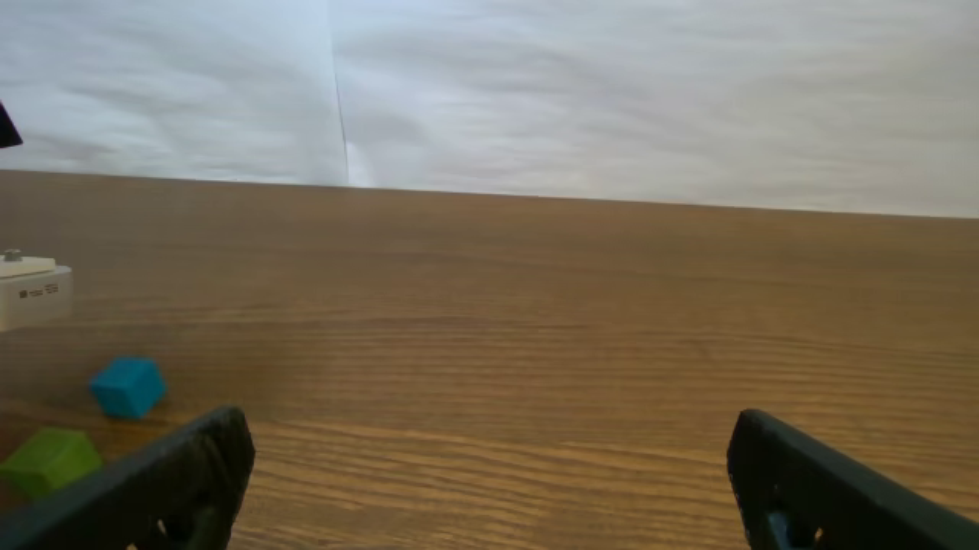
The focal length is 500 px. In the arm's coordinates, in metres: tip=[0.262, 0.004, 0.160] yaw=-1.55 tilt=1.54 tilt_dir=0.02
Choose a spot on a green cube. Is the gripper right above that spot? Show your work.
Green cube: at (49, 460)
Where the gripper would land: below the picture
Gap right in the picture ≈ -0.228 m
Gap up in the picture ≈ 0.103 m
Picture right, in the arm's axes = (cos(yaw), sin(yaw)) = (cos(-1.55), sin(-1.55)) = (0.021, -1.000)
Picture up, in the arm's axes = (-sin(yaw), cos(yaw)) = (1.000, 0.021)
Move = gap right × picture right + gap up × picture up = -0.228 × (0.021, -1.000) + 0.103 × (1.000, 0.021) = (0.098, 0.230) m
Goal = tip + move = (0.262, 0.004) + (0.098, 0.230) = (0.360, 0.234) m
Length of the move = √(0.098² + 0.230²) = 0.250 m
Lined up (within 0.02 m)? 0.250 ≥ 0.02, so no
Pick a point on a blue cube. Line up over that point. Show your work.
Blue cube: at (127, 387)
Where the gripper would land: below the picture
Gap right in the picture ≈ -0.225 m
Gap up in the picture ≈ 0.160 m
Picture right, in the arm's axes = (cos(yaw), sin(yaw)) = (cos(-1.55), sin(-1.55)) = (0.021, -1.000)
Picture up, in the arm's axes = (-sin(yaw), cos(yaw)) = (1.000, 0.021)
Move = gap right × picture right + gap up × picture up = -0.225 × (0.021, -1.000) + 0.160 × (1.000, 0.021) = (0.155, 0.228) m
Goal = tip + move = (0.262, 0.004) + (0.155, 0.228) = (0.417, 0.232) m
Length of the move = √(0.155² + 0.228²) = 0.276 m
Lined up already (within 0.02 m)? 0.276 ≥ 0.02, so no
